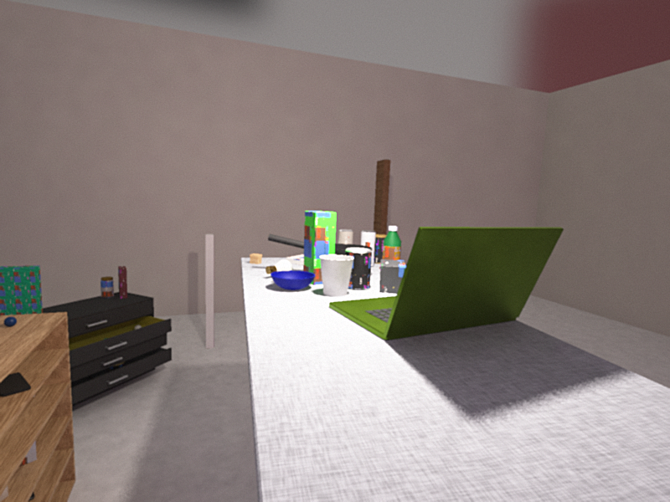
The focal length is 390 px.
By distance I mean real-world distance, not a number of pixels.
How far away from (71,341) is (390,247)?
1906 mm

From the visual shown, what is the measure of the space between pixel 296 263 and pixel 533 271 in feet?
2.83

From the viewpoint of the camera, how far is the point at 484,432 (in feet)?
1.42

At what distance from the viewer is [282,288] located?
1.06 metres

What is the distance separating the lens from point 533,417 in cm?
46.8

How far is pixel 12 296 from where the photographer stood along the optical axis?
6.137 ft

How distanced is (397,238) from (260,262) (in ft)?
1.65

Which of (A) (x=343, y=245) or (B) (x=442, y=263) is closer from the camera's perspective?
(B) (x=442, y=263)

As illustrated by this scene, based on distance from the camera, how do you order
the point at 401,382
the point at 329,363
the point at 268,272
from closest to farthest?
the point at 401,382
the point at 329,363
the point at 268,272

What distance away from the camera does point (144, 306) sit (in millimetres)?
2397

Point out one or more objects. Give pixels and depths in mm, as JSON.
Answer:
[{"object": "cup", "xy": [336, 274], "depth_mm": 988}, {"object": "bowl", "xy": [292, 283], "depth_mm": 1022}, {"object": "laptop", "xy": [458, 281], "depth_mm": 705}, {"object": "box", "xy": [318, 241], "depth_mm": 1112}]

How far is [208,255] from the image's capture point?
2.81 meters

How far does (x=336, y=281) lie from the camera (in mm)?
994

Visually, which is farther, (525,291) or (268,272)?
(268,272)

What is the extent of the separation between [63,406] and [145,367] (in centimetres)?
78.9

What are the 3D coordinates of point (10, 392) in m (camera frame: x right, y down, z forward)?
(-0.916, 0.401, 1.113)

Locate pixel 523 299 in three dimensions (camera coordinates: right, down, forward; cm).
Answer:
(39.5, 10.3, 82.8)

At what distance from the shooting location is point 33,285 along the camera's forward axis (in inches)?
74.27
